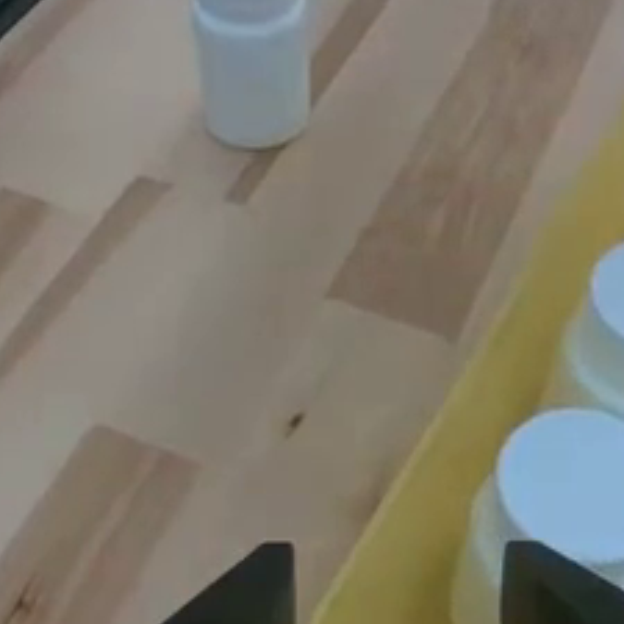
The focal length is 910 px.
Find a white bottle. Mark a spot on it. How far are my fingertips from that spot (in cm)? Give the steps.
Where the fingertips would meet: at (402, 575), depth ~ 10.9 cm
White bottle: at (250, 31), depth ~ 30.0 cm
Forward = object depth - fingertip depth = 30.0 - 10.9 = 19.1 cm
Right of the fingertips ~ -3.2 cm
Down from the fingertips ~ -14.8 cm
Total distance = sqrt(forward**2 + right**2 + down**2) = sqrt(19.1**2 + (-3.2)**2 + (-14.8)**2) = 24.4 cm
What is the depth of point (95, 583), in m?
0.246
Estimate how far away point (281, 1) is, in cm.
29.5
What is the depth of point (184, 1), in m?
0.393
